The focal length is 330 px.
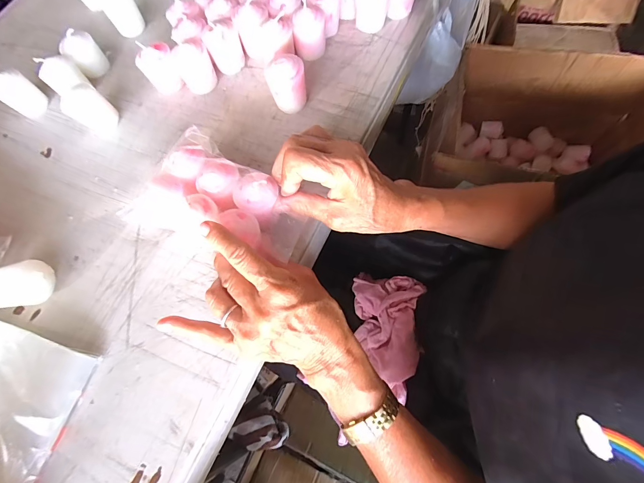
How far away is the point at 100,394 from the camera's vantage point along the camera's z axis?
10.44 inches

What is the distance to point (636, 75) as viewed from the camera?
0.573m

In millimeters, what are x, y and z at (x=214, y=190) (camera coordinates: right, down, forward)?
(-91, -43, 277)

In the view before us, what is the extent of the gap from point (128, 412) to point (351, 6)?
1.511ft

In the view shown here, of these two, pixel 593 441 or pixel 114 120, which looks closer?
pixel 593 441

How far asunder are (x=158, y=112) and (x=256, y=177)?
186 mm

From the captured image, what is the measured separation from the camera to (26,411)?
0.249 meters

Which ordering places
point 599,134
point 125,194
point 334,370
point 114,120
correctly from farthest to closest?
point 599,134 > point 114,120 > point 125,194 > point 334,370

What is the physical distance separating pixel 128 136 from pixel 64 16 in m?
0.261

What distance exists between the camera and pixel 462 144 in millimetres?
773

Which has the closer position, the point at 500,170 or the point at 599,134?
the point at 500,170

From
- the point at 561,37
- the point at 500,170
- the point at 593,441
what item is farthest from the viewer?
the point at 561,37

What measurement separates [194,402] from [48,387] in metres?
0.117

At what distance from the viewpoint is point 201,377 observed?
26.3 cm

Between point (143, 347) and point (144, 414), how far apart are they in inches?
2.02

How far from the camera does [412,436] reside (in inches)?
9.86

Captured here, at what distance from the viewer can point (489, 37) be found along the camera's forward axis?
1004 millimetres

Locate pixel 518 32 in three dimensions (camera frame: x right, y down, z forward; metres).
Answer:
(0.612, -0.650, 1.020)

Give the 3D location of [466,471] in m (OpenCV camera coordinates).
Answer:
(0.113, 0.181, 0.257)

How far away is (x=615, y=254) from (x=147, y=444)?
0.346m

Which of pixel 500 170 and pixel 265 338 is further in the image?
pixel 500 170

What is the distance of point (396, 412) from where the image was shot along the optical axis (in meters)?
0.251

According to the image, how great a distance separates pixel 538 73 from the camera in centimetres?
61.0
